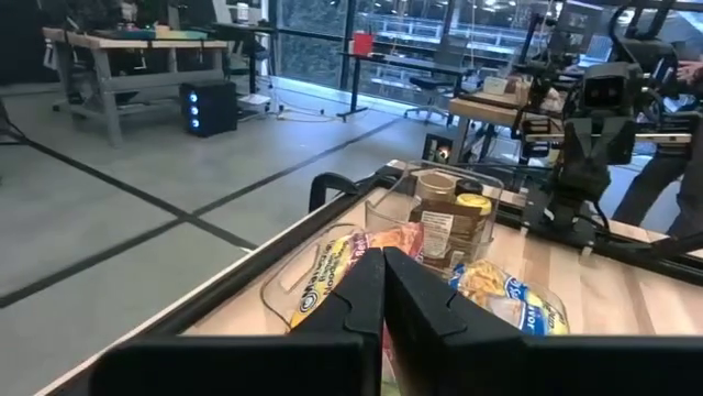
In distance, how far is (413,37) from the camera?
449.5cm

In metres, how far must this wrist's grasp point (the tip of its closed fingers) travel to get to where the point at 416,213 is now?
0.401

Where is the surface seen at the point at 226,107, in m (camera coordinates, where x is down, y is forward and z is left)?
(-1.007, 3.794, 1.360)

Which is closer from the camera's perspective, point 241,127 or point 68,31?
point 68,31

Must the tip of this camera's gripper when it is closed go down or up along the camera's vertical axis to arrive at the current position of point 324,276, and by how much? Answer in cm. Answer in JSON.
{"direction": "down", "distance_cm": 5.2}

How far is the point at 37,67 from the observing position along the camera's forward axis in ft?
13.861

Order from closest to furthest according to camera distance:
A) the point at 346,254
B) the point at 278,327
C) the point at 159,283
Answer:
the point at 346,254 → the point at 278,327 → the point at 159,283

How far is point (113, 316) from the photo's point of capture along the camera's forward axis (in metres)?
1.513

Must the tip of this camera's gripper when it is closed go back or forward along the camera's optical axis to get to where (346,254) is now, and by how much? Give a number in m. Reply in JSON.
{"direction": "forward", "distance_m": 0.236}

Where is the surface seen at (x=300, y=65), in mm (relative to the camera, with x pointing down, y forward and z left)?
(-2074, 5420, 818)

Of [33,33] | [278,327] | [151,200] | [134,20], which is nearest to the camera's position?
[278,327]

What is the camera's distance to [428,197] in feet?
1.744

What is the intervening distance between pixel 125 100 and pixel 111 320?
2907 millimetres

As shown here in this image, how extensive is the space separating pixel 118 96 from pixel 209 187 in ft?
5.818

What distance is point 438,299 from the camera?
71mm

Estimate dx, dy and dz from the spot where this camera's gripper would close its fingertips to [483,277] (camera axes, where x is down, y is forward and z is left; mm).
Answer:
(44, 185, -97)

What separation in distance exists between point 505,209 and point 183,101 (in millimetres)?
3638

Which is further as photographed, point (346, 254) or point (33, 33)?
point (33, 33)

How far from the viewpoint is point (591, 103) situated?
45.5 centimetres

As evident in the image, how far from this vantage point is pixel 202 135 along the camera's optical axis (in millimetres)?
3689

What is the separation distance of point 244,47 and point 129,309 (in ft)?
12.291

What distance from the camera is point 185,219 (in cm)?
225.1

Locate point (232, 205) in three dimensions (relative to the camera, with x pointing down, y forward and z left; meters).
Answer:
(0.025, 2.494, 0.853)

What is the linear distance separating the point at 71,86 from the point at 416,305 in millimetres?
4624

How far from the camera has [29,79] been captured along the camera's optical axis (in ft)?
13.766

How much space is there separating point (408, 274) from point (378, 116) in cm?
516.1

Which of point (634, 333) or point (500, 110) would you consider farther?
point (500, 110)
